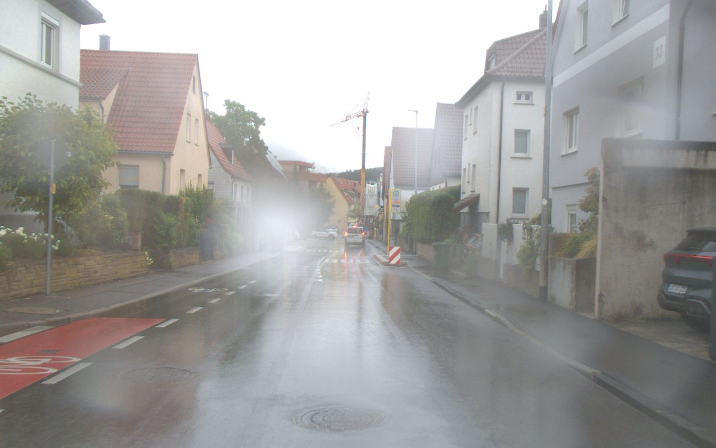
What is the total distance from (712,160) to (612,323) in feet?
10.2

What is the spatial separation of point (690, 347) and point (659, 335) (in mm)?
1027

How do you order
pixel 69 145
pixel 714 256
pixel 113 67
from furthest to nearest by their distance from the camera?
pixel 113 67
pixel 69 145
pixel 714 256

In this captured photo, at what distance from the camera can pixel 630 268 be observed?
37.8 feet

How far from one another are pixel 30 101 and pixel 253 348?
12.3 meters

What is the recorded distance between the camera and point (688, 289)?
9.56m

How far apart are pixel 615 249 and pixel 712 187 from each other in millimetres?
1874

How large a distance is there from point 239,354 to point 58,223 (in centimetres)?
1010

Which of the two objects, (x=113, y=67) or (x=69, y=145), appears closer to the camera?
(x=69, y=145)

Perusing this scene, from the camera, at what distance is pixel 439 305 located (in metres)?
31.5

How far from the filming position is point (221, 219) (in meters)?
34.6

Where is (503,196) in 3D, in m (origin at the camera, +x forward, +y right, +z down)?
(31.80, 6.57, -1.21)

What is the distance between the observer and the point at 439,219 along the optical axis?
32539mm

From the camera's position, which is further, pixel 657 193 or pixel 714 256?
pixel 657 193

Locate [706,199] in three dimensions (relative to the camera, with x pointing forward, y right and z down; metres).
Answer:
(11.52, 5.75, -0.39)

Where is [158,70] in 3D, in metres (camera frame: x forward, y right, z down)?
(35.04, -9.85, -7.21)

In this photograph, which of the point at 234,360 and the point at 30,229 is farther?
the point at 30,229

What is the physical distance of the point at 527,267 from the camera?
15801 mm

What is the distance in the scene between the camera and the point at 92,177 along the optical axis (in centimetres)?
1673

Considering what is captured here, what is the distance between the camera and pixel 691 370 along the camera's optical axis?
735cm

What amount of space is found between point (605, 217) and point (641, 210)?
1.98 feet

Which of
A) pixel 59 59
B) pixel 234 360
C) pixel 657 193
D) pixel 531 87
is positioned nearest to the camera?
pixel 234 360

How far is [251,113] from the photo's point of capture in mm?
60487
